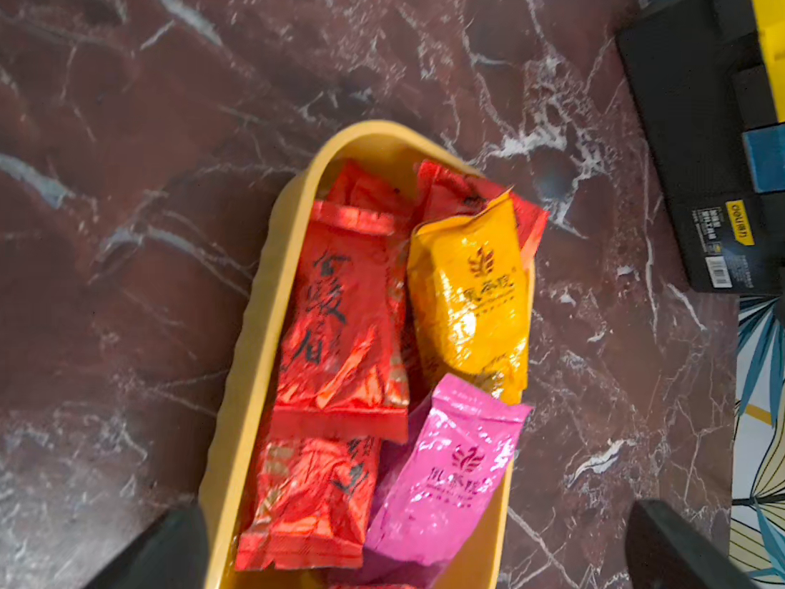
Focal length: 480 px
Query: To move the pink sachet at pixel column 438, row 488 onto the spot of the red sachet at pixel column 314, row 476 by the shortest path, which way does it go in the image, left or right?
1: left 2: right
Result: 1
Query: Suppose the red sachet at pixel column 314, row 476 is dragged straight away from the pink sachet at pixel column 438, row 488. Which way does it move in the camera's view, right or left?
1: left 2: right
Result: 1
